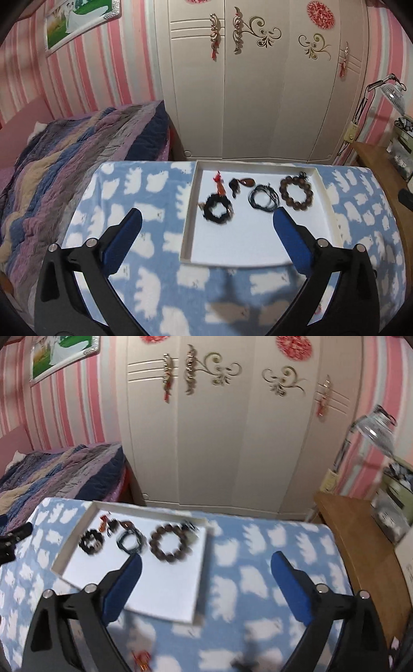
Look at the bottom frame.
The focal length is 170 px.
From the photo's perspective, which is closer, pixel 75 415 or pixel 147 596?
pixel 147 596

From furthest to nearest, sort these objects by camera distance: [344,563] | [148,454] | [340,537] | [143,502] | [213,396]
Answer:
1. [143,502]
2. [148,454]
3. [213,396]
4. [340,537]
5. [344,563]

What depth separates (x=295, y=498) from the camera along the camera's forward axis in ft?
3.971

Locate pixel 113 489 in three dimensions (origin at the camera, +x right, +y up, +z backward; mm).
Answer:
(-573, 87, -944)

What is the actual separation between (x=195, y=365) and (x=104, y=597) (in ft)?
3.270

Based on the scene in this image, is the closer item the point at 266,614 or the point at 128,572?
the point at 128,572

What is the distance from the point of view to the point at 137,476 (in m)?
1.183

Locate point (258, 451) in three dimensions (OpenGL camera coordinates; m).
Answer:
(0.325, 0.331, -1.014)

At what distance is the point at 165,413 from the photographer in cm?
88.6

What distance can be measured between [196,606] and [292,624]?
196 mm

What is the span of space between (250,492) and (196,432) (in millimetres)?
577

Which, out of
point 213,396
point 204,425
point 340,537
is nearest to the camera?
point 340,537

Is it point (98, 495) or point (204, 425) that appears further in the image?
point (204, 425)

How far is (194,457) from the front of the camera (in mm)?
1077

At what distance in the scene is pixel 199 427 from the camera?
941mm

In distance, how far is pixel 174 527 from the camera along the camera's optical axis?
39.1cm

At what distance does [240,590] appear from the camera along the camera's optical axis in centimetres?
30.4

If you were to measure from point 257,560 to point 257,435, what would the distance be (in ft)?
2.703

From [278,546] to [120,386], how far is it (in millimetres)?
1131

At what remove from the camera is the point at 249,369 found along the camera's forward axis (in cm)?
69.3

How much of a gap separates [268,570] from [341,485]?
3.808ft

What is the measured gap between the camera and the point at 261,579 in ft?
1.049

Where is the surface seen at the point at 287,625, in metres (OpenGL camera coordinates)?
(0.157, -0.234, -0.241)
